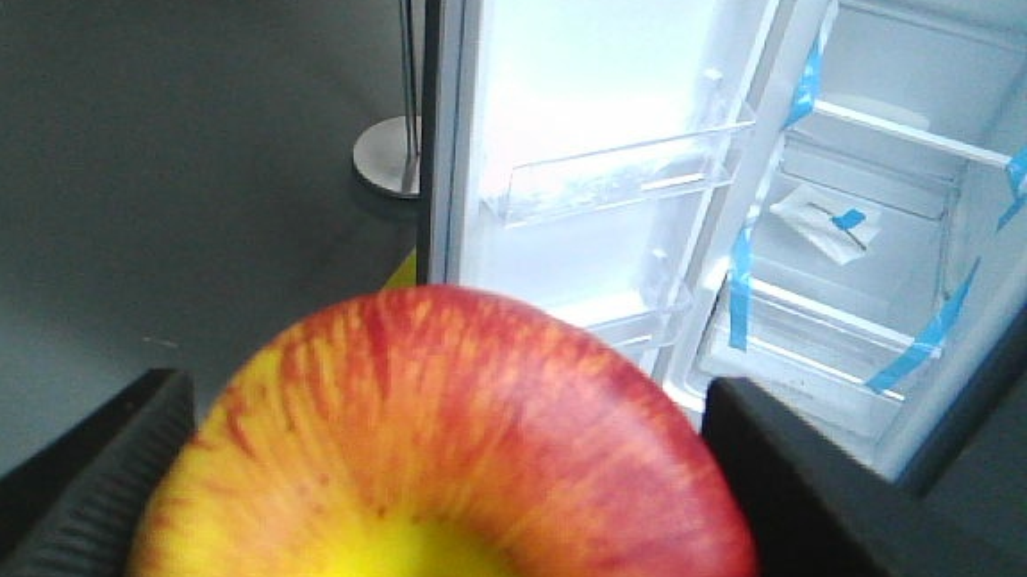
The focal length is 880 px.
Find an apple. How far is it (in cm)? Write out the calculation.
Pixel: (438, 481)
Endpoints: (165, 479), (722, 479)
Size in pixels = 722 − 165 = 557 px
Real size ≈ 5.8 cm
Distance from the camera = focal length × real size ÷ size in pixels = 880 × 5.8 ÷ 557 = 9.2 cm
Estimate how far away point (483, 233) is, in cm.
94.1
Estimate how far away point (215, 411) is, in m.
0.097
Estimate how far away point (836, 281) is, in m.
1.299
